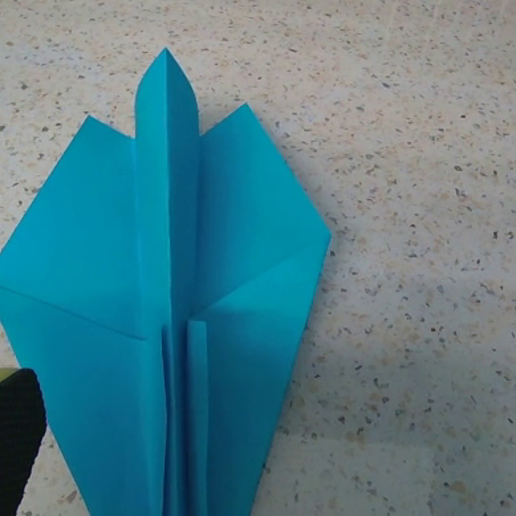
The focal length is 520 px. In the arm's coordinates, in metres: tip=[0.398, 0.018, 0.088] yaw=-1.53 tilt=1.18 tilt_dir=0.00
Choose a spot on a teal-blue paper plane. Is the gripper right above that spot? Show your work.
Teal-blue paper plane: at (153, 280)
Going straight down, the gripper lands at: (269, 498)
Gap right in the image ≈ -0.041 m
Gap up in the image ≈ 0.063 m
Image right, in the arm's axes = (cos(yaw), sin(yaw)) = (cos(-1.53), sin(-1.53)) = (0.041, -0.999)
Image up, in the arm's axes = (-sin(yaw), cos(yaw)) = (0.999, 0.041)
Move = gap right · image right + gap up · image up = -0.041 · (0.041, -0.999) + 0.063 · (0.999, 0.041) = (0.061, 0.044) m
Goal = tip + move = (0.398, 0.018) + (0.061, 0.044) = (0.459, 0.062) m
Length of the move = √(0.061² + 0.044²) = 0.075 m
Lined up (within 0.02 m)? 0.075 ≥ 0.02, so no
